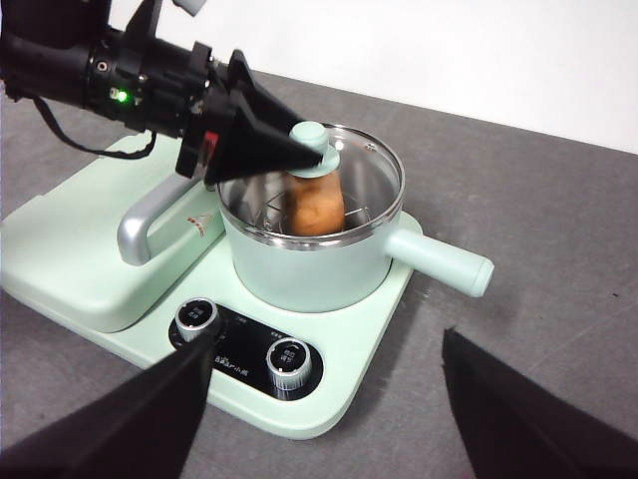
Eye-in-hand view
> Check whether the curved steel handle seen at x=136, y=222 lies right of the TCP.
no
> How far away along the pointing direction is the curved steel handle seen at x=136, y=222 from the gripper fingertips, in meters? Roughly is fine. Number only.
0.24
